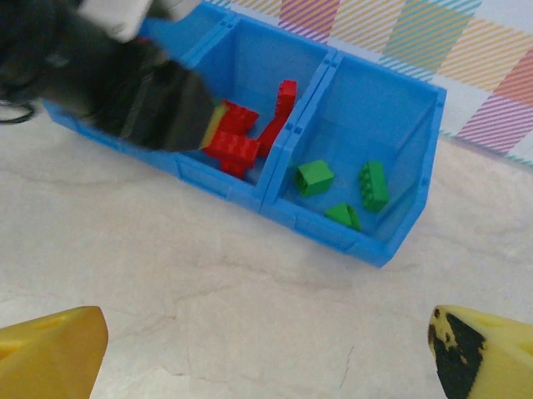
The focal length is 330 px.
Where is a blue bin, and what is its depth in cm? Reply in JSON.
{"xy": [369, 112], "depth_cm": 48.9}
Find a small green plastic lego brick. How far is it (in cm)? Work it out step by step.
Location: (315, 176)
Opposite edges: (296, 184), (332, 172)
Size in pixels = sqrt((332 - 296)^2 + (184 - 172)^2) = 38 px
Actual size ≈ 5.0 cm
Distance = focal length * actual size / size in pixels = 330 * 5.0 / 38 = 43.4 cm
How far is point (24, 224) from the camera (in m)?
0.38
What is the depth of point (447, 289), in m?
0.40
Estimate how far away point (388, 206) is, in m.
0.40
